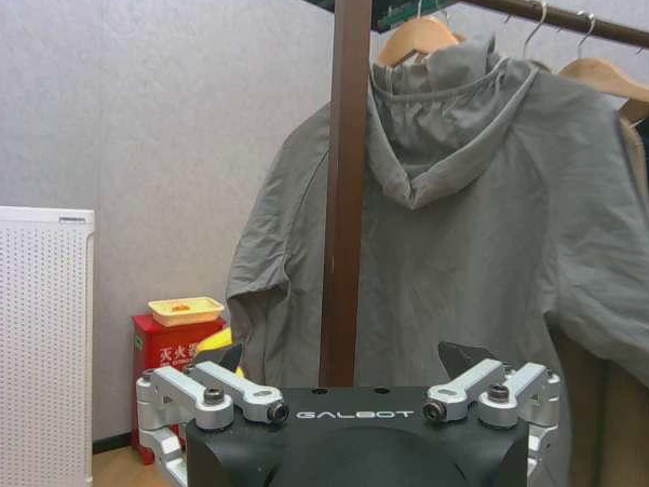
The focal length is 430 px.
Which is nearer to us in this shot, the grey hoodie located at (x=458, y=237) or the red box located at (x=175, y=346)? grey hoodie
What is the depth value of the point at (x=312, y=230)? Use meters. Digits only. 0.628
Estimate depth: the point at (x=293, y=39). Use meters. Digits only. 2.212
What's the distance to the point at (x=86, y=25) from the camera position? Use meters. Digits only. 1.621
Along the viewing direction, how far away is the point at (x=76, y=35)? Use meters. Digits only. 1.599
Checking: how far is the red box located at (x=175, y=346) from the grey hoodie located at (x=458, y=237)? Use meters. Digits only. 1.495
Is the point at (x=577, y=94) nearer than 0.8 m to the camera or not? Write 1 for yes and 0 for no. 1
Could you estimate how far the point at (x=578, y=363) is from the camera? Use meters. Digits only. 0.453
